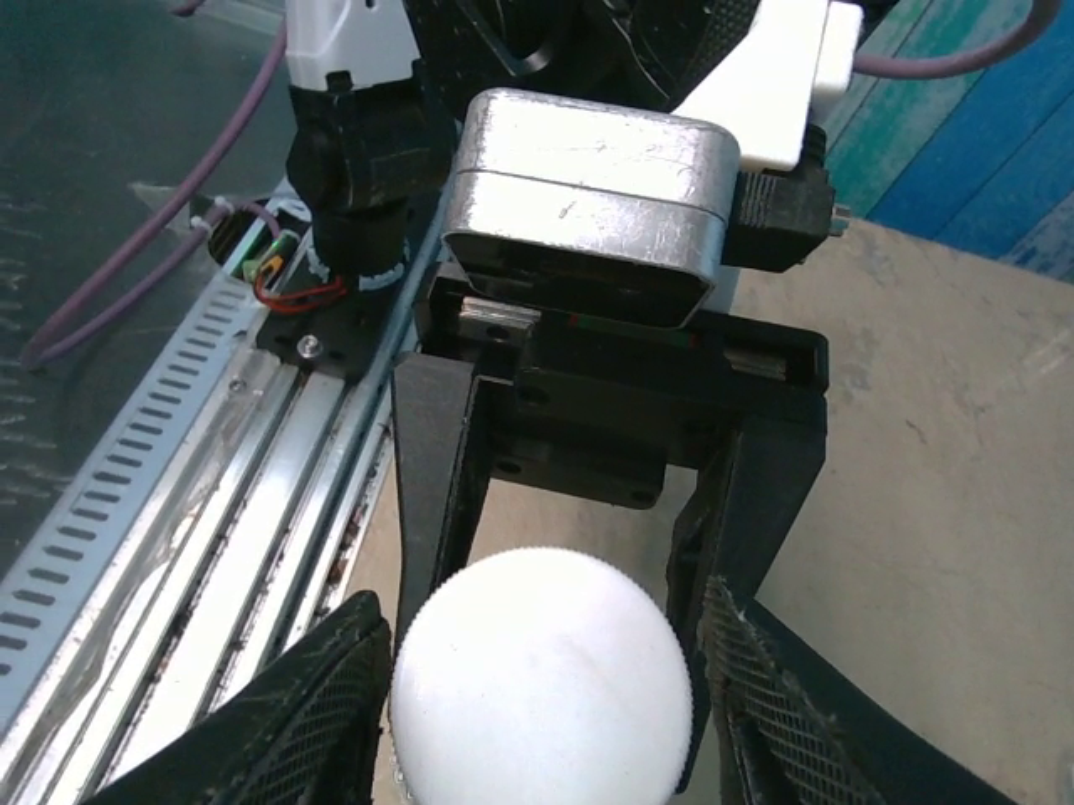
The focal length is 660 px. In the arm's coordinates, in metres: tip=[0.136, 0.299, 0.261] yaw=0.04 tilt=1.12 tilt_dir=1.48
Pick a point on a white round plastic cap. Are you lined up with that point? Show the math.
White round plastic cap: at (542, 680)
Where the gripper would land if lowered vertically: (547, 622)
Error right in the image ≈ -0.002 m
Error up in the image ≈ -0.009 m
Image right, in the arm's axes = (cos(yaw), sin(yaw)) = (cos(0.04), sin(0.04)) = (0.999, 0.040)
Image up, in the arm's axes = (-sin(yaw), cos(yaw)) = (-0.040, 0.999)
Move = error right × image right + error up × image up = -0.002 × (0.999, 0.040) + (-0.009) × (-0.040, 0.999) = (-0.002, -0.009) m
New position = tip + move = (0.136, 0.299) + (-0.002, -0.009) = (0.134, 0.290) m
Distance to move = √((-0.002)² + (-0.009)²) = 0.009 m
Lined up (within 0.02 m)? 0.009 < 0.02, so yes
